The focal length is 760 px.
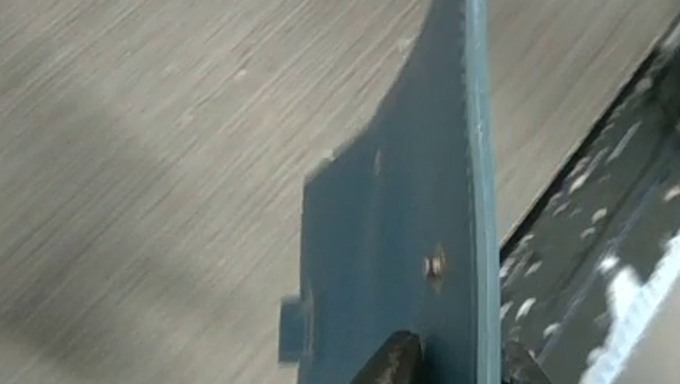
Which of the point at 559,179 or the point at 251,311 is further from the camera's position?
the point at 559,179

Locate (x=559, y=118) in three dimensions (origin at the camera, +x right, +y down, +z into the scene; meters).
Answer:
(0.140, -0.047, 0.473)

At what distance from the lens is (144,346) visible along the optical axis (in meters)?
0.345

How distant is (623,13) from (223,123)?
295mm

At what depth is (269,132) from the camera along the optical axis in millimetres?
378

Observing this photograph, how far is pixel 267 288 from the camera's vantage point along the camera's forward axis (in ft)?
1.228

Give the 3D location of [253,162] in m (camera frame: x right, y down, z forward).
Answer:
(-0.039, -0.013, 0.374)

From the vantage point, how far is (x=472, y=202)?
11.7cm

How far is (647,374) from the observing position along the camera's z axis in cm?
50.3

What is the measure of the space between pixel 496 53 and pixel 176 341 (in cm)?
24.3

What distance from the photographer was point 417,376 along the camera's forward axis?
0.129 meters

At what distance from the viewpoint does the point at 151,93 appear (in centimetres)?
35.3

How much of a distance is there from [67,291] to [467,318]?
256 mm

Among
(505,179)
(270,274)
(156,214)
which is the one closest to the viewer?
(156,214)

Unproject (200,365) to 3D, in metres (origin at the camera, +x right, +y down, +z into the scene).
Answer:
(-0.063, 0.080, 0.357)

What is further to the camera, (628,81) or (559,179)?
(628,81)

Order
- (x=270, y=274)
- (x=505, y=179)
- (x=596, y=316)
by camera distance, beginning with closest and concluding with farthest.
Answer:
(x=270, y=274)
(x=505, y=179)
(x=596, y=316)

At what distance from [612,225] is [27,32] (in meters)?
0.355

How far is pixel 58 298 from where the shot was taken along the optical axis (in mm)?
331

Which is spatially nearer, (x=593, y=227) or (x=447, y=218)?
(x=447, y=218)

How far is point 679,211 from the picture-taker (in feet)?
1.720
